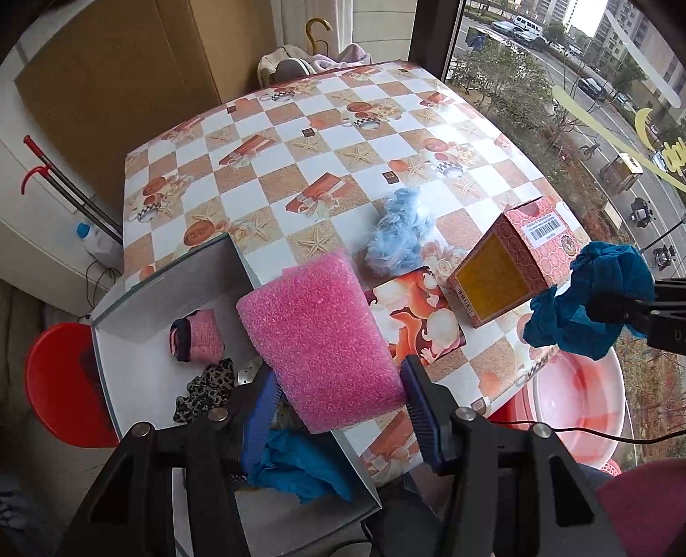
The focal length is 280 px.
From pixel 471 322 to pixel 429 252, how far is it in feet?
0.360

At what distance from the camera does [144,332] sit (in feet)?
0.940

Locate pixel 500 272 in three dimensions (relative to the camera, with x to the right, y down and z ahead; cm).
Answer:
(15.4, -0.8, 23.7)

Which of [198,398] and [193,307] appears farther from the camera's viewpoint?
[193,307]

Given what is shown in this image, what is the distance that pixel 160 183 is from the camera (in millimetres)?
407

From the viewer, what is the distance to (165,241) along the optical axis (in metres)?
0.361

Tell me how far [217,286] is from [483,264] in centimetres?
30.4

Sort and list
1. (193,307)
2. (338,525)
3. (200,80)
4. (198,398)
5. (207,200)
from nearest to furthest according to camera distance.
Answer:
(338,525) < (198,398) < (193,307) < (207,200) < (200,80)

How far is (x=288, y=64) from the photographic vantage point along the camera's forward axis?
525mm

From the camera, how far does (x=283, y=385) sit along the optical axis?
0.103 meters

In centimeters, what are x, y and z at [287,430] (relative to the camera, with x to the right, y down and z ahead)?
(-5.1, 14.0, 22.2)

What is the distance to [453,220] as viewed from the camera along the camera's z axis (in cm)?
38.0

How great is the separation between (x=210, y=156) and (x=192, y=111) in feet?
1.126

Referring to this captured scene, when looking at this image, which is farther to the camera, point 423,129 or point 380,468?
point 423,129

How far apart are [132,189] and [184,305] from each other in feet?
1.054

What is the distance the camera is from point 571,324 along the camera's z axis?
151mm

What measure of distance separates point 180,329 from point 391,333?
0.738 feet

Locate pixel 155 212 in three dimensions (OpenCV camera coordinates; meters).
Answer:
(-0.320, -0.119, 0.383)

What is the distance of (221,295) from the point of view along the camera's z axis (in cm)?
32.6

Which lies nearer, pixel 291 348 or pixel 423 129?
pixel 291 348

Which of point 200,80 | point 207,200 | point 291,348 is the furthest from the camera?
point 200,80

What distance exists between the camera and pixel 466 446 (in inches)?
2.39

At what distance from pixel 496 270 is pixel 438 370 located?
134mm
